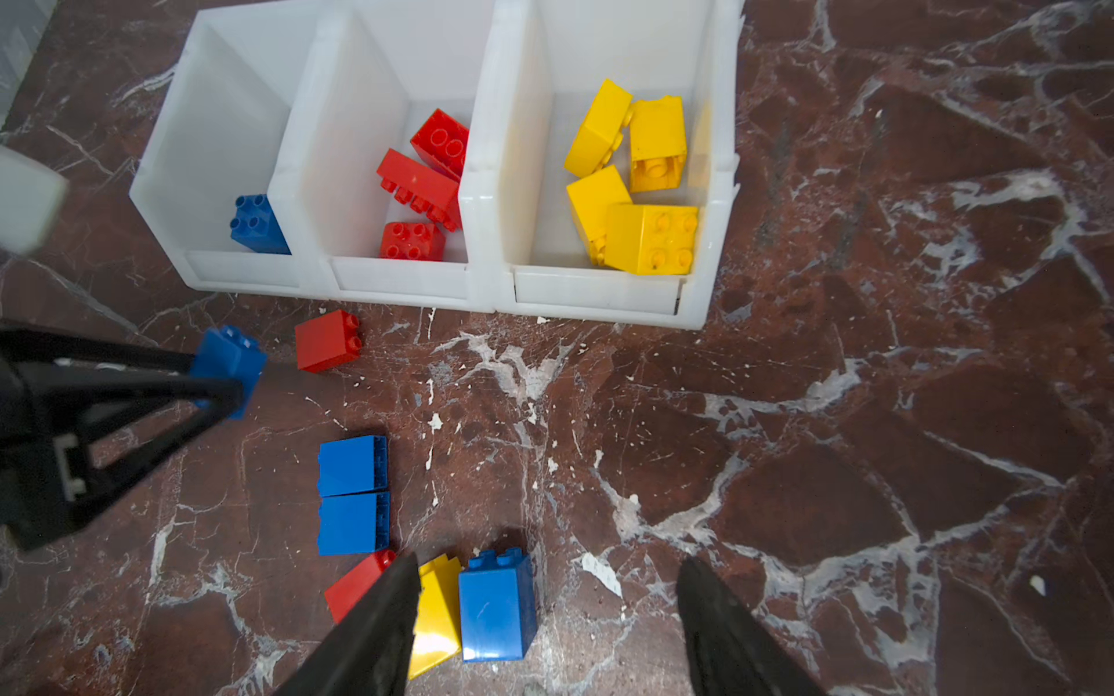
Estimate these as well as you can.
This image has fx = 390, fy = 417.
Estimate depth: the blue brick at 232,358.
(a) 21.3 cm (b) 10.5 cm (c) 43.1 cm (d) 87.3 cm
=> (a) 21.3 cm
At what distance from the camera does the loose red brick at 328,341 appear?
(a) 27.5 cm (b) 12.8 cm
=> (a) 27.5 cm
3 cm wide hole, the loose red brick at 328,341 pass or not
(a) Yes (b) No
=> (b) No
Could you work out the distance between the blue brick at 232,358 and the loose red brick at 328,341?
(a) 6.5 cm (b) 3.4 cm
=> (a) 6.5 cm
